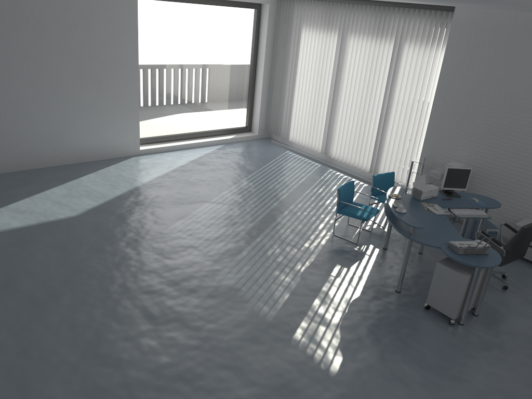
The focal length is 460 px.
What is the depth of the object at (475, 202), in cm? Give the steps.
Edge pixels: (466, 198), (485, 205)
Real span ≈ 27.4 cm
Apparent span = √((485 − 466)² + (205 − 198)²) = 20 px
Depth = focal length × real span ÷ apparent span = 460 × 27.4 ÷ 20 = 630.2 cm
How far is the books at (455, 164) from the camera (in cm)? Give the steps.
Edge pixels: (447, 163), (465, 166)
Real span ≈ 29.2 cm
Apparent span = √((465 − 447)² + (166 − 163)²) = 18 px
Depth = focal length × real span ÷ apparent span = 460 × 29.2 ÷ 18 = 746.2 cm
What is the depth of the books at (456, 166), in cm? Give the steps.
Edge pixels: (445, 165), (465, 166)
Real span ≈ 30.8 cm
Apparent span = √((465 − 445)² + (166 − 165)²) = 20 px
Depth = focal length × real span ÷ apparent span = 460 × 30.8 ÷ 20 = 708.4 cm
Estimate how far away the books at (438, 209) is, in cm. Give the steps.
Edge pixels: (422, 203), (448, 215)
Real span ≈ 35.9 cm
Apparent span = √((448 − 422)² + (215 − 203)²) = 29 px
Depth = focal length × real span ÷ apparent span = 460 × 35.9 ÷ 29 = 569.4 cm
